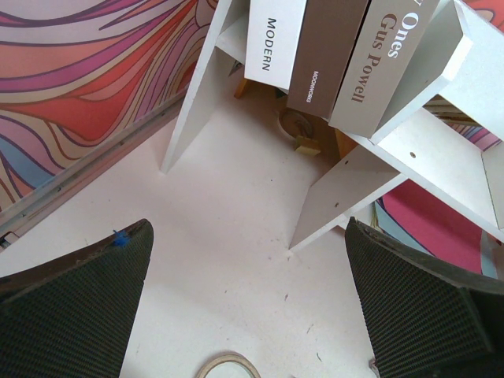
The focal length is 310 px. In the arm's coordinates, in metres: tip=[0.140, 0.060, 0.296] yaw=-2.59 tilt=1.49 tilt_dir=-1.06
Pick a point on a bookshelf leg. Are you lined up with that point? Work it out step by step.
Bookshelf leg: at (361, 177)
Where the gripper would land, going straight down: (147, 330)
Offset right in the image: about 0.222 m
Offset up in the image: about 0.180 m
Image right, in the arm's axes = (cos(yaw), sin(yaw)) = (cos(-2.59), sin(-2.59)) = (-0.852, -0.524)
Image up, in the arm's axes = (-sin(yaw), cos(yaw)) = (0.524, -0.852)
Move = offset right * image right + offset up * image up = 0.222 * (-0.852, -0.524) + 0.180 * (0.524, -0.852) = (-0.095, -0.270) m
Goal = tip + move = (0.140, 0.060) + (-0.095, -0.270) = (0.045, -0.210) m
Length of the move = sqrt((-0.095)^2 + (-0.270)^2) = 0.286 m
Lined up (within 0.02 m)? 0.286 >= 0.02, so no
